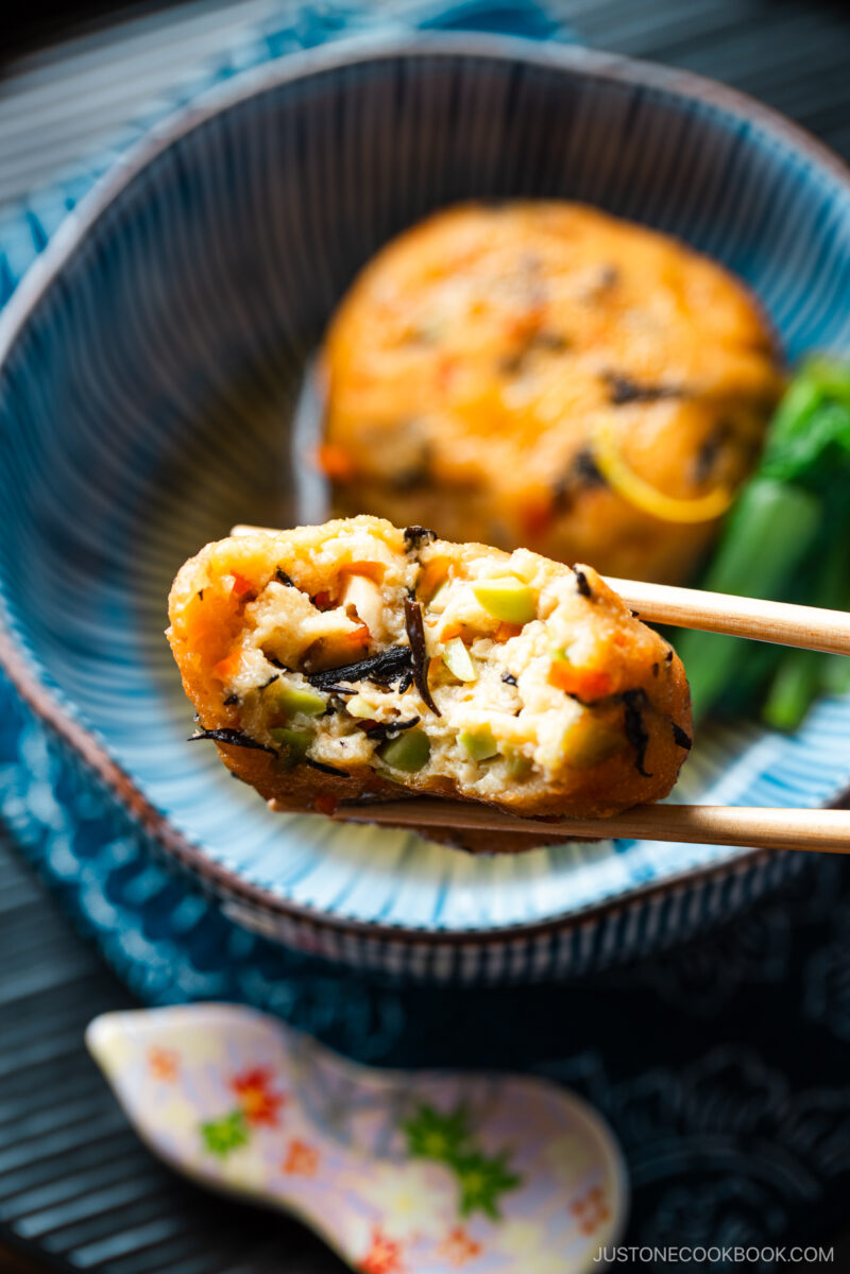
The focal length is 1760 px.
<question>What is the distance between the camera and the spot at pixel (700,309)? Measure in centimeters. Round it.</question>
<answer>29</answer>
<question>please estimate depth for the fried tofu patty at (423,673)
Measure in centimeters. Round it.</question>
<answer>20</answer>
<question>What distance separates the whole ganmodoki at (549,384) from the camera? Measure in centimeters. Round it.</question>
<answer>28</answer>
